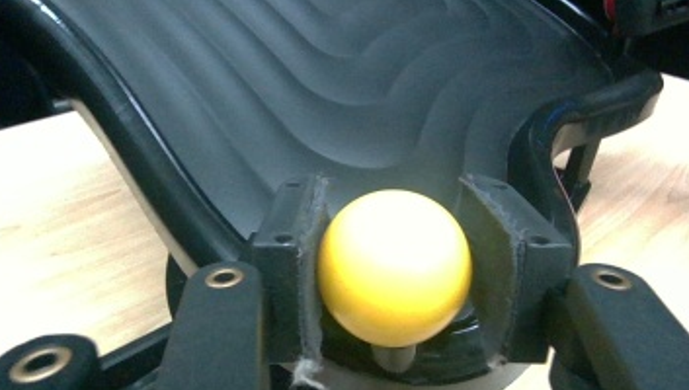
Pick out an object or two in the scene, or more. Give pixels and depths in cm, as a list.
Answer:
- yellow ball (393, 266): 7.7 cm

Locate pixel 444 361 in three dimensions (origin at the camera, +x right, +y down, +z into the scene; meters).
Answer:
(0.022, 0.037, 0.093)

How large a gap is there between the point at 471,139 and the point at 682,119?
34.2cm

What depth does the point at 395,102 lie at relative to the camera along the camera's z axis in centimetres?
18.6

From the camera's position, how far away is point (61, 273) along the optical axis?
0.277 m

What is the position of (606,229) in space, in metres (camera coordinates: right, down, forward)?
(0.179, 0.023, 0.284)

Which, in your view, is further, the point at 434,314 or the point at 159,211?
the point at 159,211

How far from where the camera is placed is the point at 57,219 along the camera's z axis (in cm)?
32.3

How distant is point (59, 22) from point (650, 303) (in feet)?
0.545

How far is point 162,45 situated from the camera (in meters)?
0.159

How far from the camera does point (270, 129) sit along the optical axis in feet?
0.509

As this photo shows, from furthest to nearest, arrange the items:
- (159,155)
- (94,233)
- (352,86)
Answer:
(94,233), (352,86), (159,155)

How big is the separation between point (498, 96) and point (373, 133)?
7.9 centimetres

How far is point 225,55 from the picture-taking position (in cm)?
16.8

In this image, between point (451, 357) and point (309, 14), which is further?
point (309, 14)

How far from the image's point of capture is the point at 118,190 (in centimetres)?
35.0

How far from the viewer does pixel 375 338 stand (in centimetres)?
8.0
